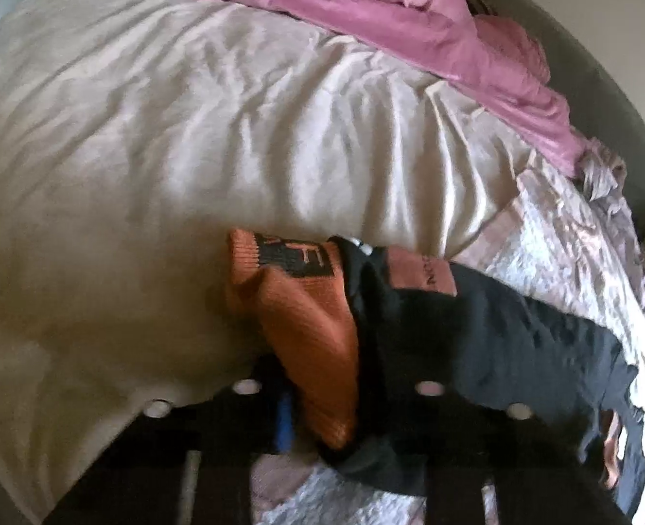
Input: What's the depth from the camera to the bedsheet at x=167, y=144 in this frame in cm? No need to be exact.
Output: 14 cm
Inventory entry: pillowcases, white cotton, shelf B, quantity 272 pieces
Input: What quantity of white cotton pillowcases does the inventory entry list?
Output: 272 pieces
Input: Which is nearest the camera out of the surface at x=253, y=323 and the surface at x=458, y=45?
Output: The surface at x=253, y=323
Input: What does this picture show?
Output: A black garment with an orange knitted part lies on a rumpled, pale, shiny sheet, with a pink cloth at the top and dark gripper parts along the bottom.
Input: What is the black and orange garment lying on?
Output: It is lying on rumpled, pale, shiny fabric.
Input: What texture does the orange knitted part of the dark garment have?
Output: Ribbed knit
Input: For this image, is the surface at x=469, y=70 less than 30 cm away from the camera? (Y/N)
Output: N
